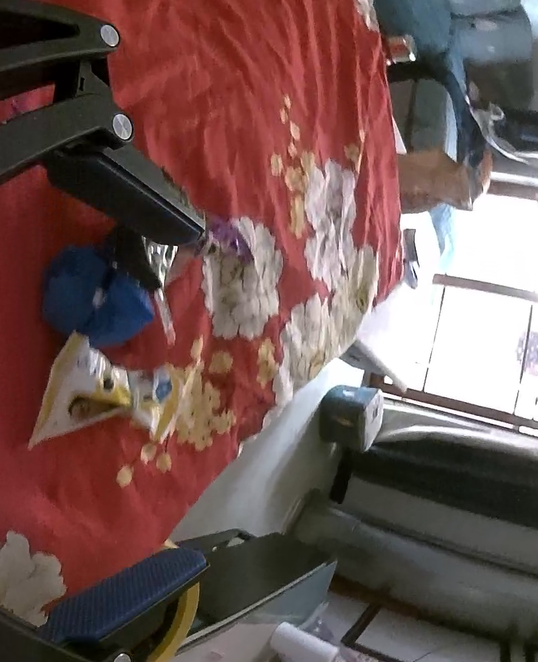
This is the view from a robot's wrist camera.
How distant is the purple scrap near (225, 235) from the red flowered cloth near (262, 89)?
0.161 metres
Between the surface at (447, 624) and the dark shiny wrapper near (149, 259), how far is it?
2.048 metres
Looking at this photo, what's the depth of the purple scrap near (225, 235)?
0.280 metres
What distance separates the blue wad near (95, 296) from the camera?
0.205 metres
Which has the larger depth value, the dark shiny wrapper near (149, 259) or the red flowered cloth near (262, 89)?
The red flowered cloth
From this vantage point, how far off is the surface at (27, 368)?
0.190 metres
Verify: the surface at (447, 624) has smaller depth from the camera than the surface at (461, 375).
Yes
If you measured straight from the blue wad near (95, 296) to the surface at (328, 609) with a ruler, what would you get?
1.830 metres
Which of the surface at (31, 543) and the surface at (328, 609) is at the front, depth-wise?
The surface at (31, 543)
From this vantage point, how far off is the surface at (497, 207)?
2.231 metres
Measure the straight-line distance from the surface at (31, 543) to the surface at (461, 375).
2.397 metres
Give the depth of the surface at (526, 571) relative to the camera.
1.172 metres
